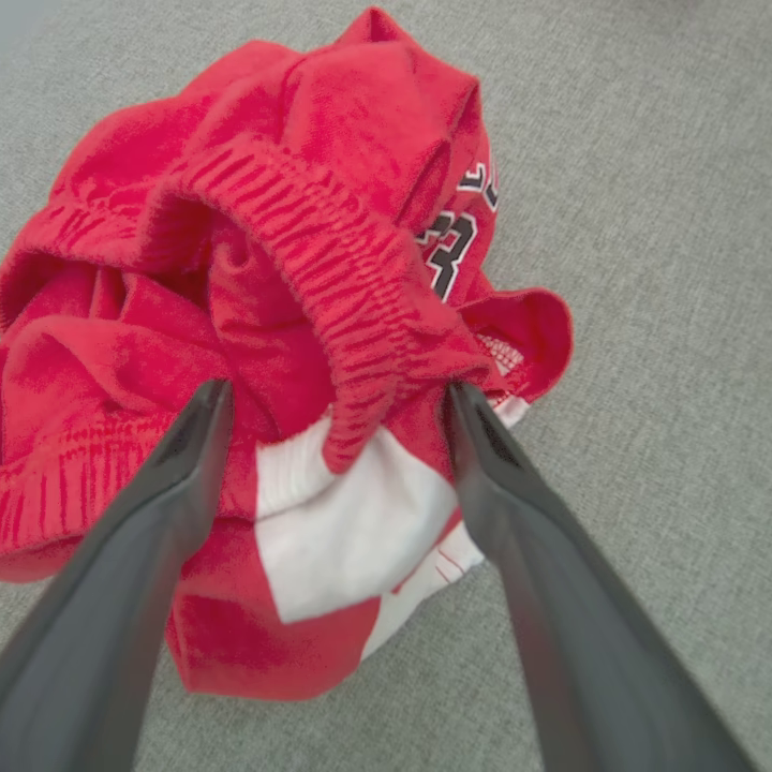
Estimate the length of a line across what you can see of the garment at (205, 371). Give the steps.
True span ≈ 14.4 cm
Endpoints: (26, 225), (456, 576)
Span in pixels = √((456 - 26)² + (576 - 225)²) = 555 px
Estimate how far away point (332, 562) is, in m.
0.097
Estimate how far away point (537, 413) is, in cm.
16.1
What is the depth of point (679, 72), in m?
0.203
